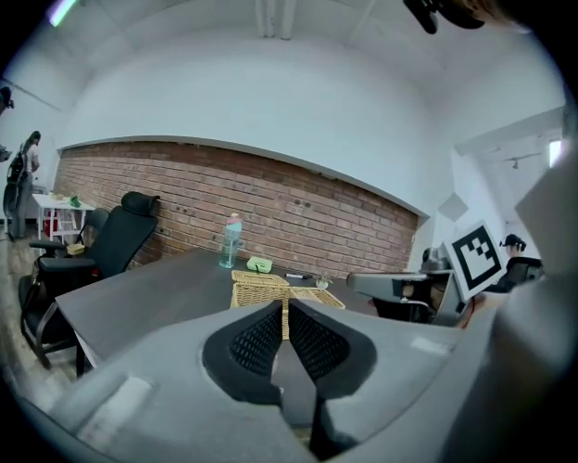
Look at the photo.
Looking at this photo, what's the depth of pixel (202, 257)?
(A) 69.1 cm
(B) 143.5 cm
Answer:
(A)
closer one? pixel (189, 314) / pixel (184, 272)
(A) pixel (184, 272)
(B) pixel (189, 314)
Answer:
(B)
What depth would a depth sensor at the camera report for pixel (339, 137)?
(A) 77.8 cm
(B) 36.8 cm
Answer:
(A)
how far between pixel (335, 241) and pixel (189, 314)
(A) 53.4 cm
(B) 90.2 cm
Answer:
(B)
Checking: how far is pixel (335, 241) from my camera right now?
(A) 165.3 cm
(B) 55.2 cm
(C) 286.0 cm
(D) 95.6 cm
Answer:
(D)
What is the distance between the camera and pixel (232, 129)?
(A) 136.2 cm
(B) 70.5 cm
Answer:
(B)
How far do you reckon pixel (339, 137) is from pixel (281, 198)?
(A) 55.6 cm
(B) 27.4 cm
Answer:
(A)
what is distance of pixel (281, 198) to the camera
(A) 52.2 cm
(B) 89.8 cm
(C) 154.4 cm
(D) 30.4 cm
Answer:
(B)
